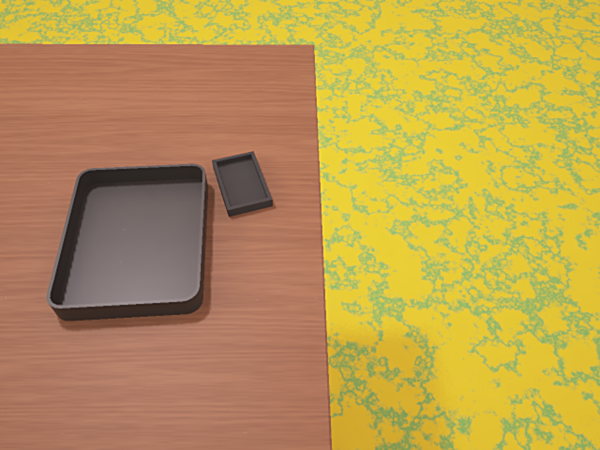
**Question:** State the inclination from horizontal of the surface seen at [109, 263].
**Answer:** Roughly 0 degrees

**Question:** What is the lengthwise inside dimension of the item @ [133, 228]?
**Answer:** Roughly 176 millimeters

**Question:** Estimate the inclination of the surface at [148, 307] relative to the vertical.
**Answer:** Roughly 1 degree

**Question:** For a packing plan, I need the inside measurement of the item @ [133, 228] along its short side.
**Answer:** Roughly 139 millimeters

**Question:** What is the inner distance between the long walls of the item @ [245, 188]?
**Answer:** Roughly 44 millimeters

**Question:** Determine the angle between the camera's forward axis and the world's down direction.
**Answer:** Roughly 38 degrees

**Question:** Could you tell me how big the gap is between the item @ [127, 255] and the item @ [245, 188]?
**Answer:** Roughly 12 millimeters

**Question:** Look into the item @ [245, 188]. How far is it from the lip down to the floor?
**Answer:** Roughly 8 millimeters

